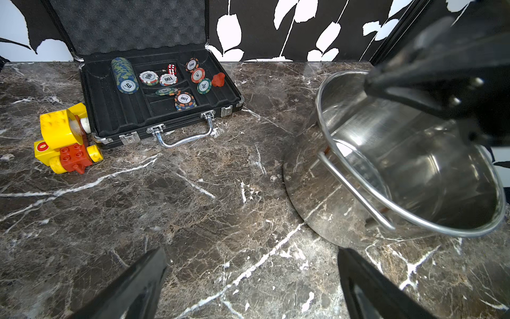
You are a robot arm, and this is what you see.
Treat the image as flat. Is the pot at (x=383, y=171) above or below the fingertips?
above
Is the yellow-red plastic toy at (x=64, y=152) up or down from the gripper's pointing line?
down
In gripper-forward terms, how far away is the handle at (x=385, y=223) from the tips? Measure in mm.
59mm
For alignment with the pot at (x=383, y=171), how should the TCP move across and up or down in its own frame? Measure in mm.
right by 298mm, then down by 123mm
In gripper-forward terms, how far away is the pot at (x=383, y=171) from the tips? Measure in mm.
280mm
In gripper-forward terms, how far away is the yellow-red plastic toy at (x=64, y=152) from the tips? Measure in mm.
187mm
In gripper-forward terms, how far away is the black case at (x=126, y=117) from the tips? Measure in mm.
277mm
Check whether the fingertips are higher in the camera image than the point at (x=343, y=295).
yes
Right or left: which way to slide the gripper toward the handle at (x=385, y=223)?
right
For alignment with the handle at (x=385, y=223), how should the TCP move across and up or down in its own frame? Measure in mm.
right by 126mm, then down by 40mm
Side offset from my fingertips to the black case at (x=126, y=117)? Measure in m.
left by 0.239m
